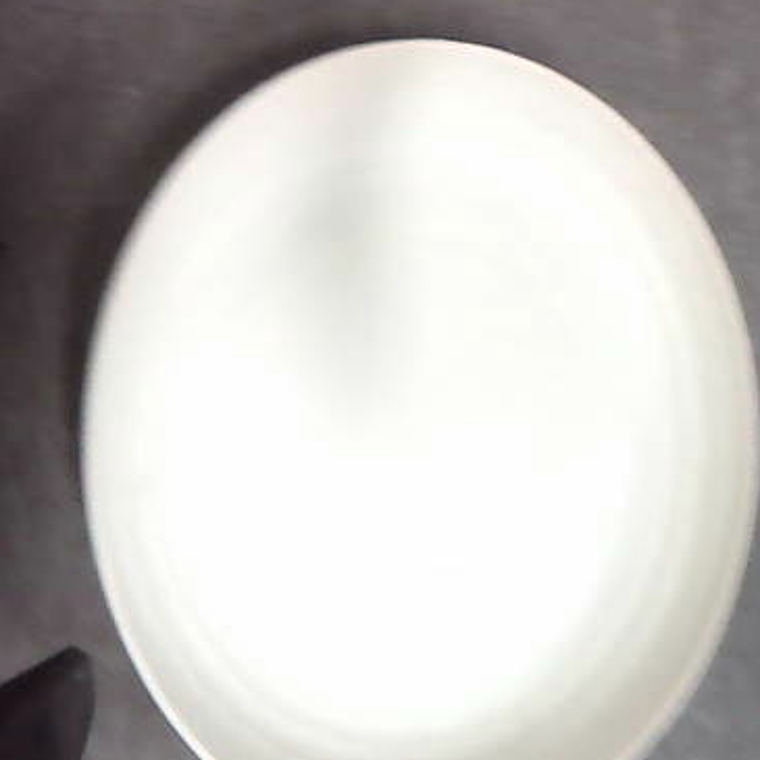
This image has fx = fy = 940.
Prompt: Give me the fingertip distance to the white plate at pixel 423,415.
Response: That's about 15 centimeters.

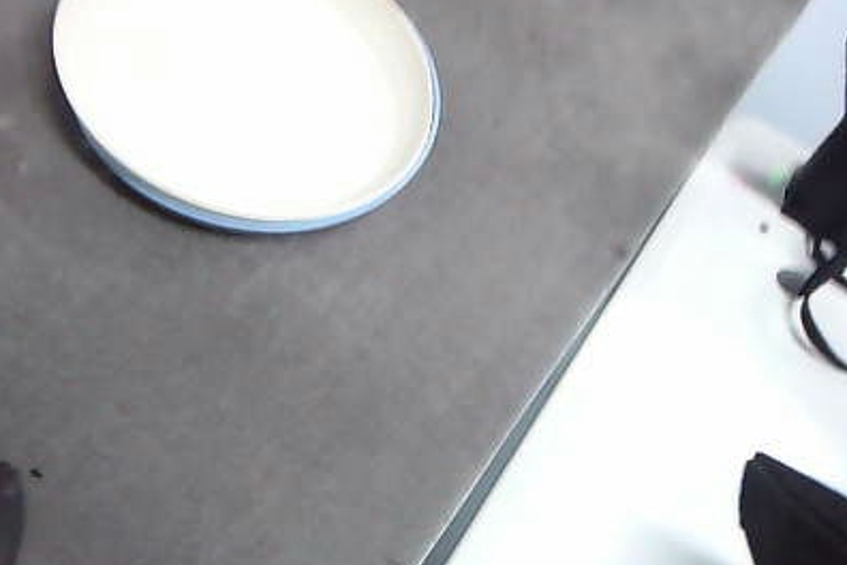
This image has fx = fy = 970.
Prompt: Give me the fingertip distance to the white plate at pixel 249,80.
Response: That's about 44 centimeters.

